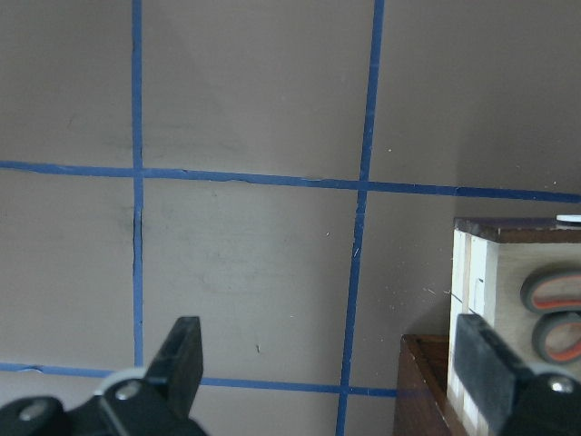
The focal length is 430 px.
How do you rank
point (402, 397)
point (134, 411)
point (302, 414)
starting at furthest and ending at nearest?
point (302, 414)
point (402, 397)
point (134, 411)

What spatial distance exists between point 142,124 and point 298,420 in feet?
1.231

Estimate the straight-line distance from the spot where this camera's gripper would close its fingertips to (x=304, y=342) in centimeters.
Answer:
33.7

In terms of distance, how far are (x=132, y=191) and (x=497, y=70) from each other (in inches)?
15.56

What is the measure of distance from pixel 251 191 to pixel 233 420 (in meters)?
0.272

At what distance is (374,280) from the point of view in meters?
0.465

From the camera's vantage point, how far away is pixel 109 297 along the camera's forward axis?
474mm

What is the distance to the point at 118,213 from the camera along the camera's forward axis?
457mm

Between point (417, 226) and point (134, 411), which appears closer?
point (134, 411)

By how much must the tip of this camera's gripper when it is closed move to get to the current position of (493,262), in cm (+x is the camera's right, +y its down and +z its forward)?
(12.2, -0.8, 13.0)

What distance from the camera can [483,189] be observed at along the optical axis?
447mm

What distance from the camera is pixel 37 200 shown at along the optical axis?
0.456 meters

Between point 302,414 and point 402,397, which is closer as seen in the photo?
point 402,397

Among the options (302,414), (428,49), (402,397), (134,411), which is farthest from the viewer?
(302,414)

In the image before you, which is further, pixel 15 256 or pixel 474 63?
pixel 15 256

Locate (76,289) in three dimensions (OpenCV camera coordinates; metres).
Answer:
(-0.246, 0.081, 0.473)

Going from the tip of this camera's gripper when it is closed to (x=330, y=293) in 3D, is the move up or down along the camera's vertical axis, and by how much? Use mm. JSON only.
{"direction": "down", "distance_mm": 46}

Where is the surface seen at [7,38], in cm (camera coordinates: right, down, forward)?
(-29.3, -18.0, 42.7)

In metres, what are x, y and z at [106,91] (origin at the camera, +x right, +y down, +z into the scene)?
(-0.196, -0.129, 0.435)

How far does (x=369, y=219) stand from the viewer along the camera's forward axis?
17.87 inches

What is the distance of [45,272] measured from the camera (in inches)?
18.51

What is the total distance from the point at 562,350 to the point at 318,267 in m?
0.233

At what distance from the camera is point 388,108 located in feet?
1.423

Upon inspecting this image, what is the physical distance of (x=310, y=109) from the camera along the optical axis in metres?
0.435

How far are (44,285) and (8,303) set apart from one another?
49 millimetres

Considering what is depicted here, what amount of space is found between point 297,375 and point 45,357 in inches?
11.46

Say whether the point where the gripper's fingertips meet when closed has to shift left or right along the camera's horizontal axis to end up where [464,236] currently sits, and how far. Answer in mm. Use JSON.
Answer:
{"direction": "right", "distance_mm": 117}
